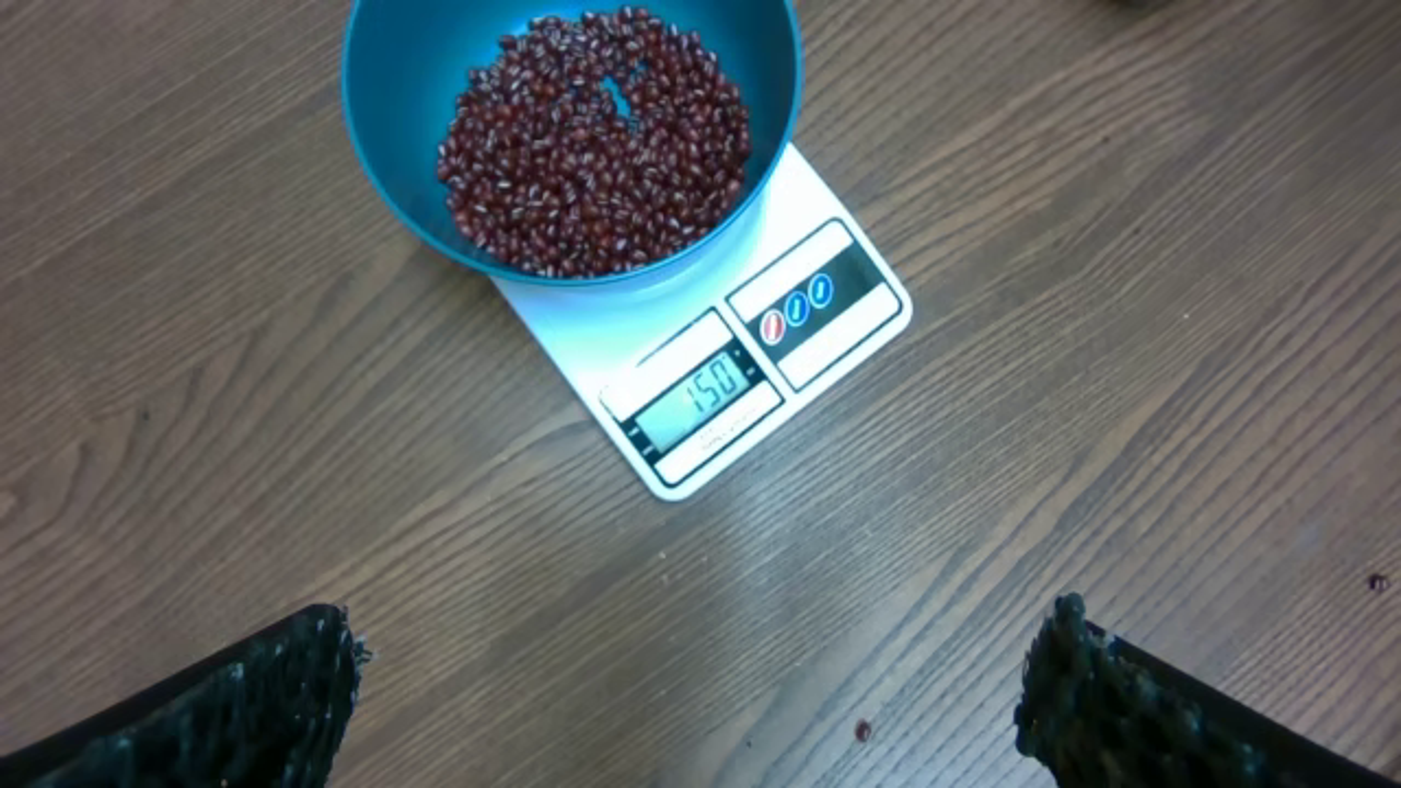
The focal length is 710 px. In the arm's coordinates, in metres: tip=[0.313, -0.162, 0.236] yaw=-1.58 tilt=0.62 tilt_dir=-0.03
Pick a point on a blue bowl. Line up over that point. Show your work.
Blue bowl: pixel (417, 40)
Where the gripper would land: (691, 550)
Error right in the picture ≈ -0.116 m
Error up in the picture ≈ 0.206 m
Picture right, in the arm's axes = (cos(yaw), sin(yaw)) = (cos(-1.58), sin(-1.58)) = (-0.009, -1.000)
Picture up, in the arm's axes = (-sin(yaw), cos(yaw)) = (1.000, -0.009)
Move = error right · picture right + error up · picture up = -0.116 · (-0.009, -1.000) + 0.206 · (1.000, -0.009) = (0.207, 0.114) m
Target = tip + move = (0.313, -0.162) + (0.207, 0.114) = (0.520, -0.048) m
Length of the move = √(0.207² + 0.114²) = 0.236 m
Already lined up (within 0.02 m)? 0.236 ≥ 0.02, so no
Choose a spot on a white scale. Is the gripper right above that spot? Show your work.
White scale: pixel (697, 351)
Where the gripper would land: (691, 550)
Error right in the picture ≈ 0.001 m
Error up in the picture ≈ 0.091 m
Picture right, in the arm's axes = (cos(yaw), sin(yaw)) = (cos(-1.58), sin(-1.58)) = (-0.009, -1.000)
Picture up, in the arm's axes = (-sin(yaw), cos(yaw)) = (1.000, -0.009)
Move = error right · picture right + error up · picture up = 0.001 · (-0.009, -1.000) + 0.091 · (1.000, -0.009) = (0.091, -0.002) m
Target = tip + move = (0.313, -0.162) + (0.091, -0.002) = (0.404, -0.164) m
Length of the move = √(0.091² + (-0.002)²) = 0.091 m
Lined up (within 0.02 m)? 0.091 ≥ 0.02, so no
